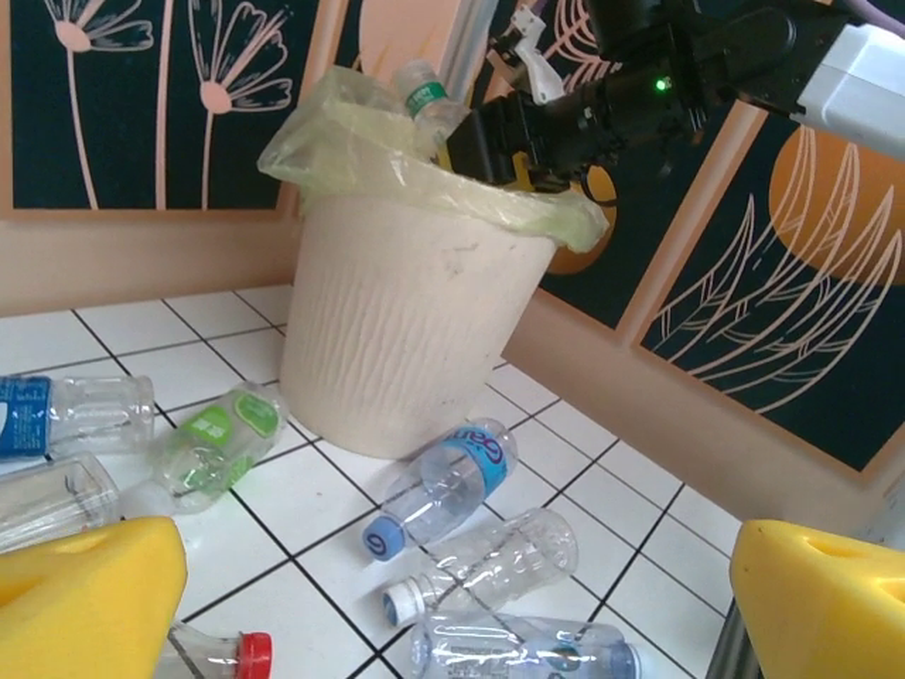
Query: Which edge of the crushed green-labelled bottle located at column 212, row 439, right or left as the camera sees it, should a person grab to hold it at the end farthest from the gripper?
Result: left
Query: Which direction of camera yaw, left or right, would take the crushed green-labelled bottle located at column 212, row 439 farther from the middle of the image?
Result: right
